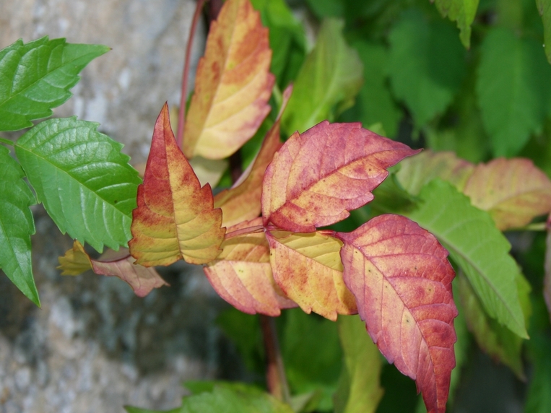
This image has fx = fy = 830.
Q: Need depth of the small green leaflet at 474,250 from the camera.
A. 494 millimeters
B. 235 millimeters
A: B
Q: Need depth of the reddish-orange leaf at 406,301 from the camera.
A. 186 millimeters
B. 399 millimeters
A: A
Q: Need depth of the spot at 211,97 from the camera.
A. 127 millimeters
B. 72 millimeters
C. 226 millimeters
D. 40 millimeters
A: C
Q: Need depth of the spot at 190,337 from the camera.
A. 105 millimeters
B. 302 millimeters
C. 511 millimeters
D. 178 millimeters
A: B
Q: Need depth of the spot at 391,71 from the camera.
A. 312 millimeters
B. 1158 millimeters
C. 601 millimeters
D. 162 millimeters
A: A
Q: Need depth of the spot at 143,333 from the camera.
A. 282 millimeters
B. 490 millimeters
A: A
